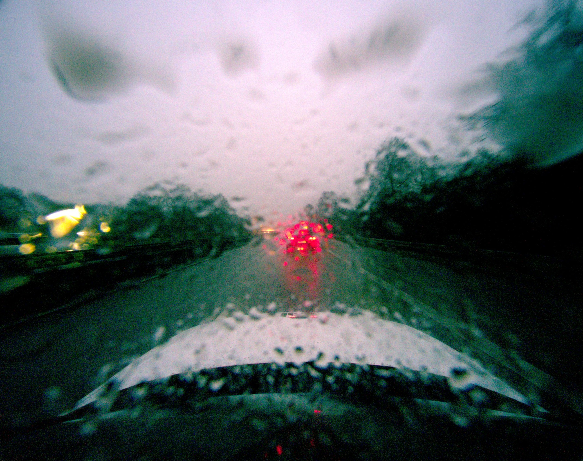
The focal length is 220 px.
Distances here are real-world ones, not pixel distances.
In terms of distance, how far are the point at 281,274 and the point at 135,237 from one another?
6732 millimetres

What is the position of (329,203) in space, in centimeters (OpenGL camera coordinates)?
(746, 555, -4756)

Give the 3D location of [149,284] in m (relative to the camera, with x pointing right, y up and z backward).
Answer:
(-4.20, -1.56, -6.27)

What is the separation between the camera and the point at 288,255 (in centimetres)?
1165

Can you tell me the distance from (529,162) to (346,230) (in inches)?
1219

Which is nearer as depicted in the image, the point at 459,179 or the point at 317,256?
the point at 317,256

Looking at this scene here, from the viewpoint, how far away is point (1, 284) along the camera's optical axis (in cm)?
522

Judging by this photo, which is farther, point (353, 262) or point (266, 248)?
point (266, 248)

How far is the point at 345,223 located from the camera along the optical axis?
155 feet

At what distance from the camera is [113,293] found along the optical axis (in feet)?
18.6

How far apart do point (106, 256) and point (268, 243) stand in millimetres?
40119

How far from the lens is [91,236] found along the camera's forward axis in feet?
24.0

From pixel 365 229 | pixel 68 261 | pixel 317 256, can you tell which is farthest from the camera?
pixel 365 229

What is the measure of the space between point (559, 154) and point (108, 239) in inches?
1180

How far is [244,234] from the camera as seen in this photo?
47.1 meters

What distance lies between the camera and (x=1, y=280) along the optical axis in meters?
5.20

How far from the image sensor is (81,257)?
6766 mm

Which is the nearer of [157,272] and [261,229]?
[157,272]

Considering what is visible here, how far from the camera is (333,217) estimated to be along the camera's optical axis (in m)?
47.7

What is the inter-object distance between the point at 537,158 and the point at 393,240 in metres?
12.9

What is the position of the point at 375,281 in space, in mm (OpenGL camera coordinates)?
(2389, -1520, -6498)

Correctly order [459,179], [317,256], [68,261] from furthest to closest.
1. [459,179]
2. [317,256]
3. [68,261]

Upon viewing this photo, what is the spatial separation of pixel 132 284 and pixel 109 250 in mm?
2506
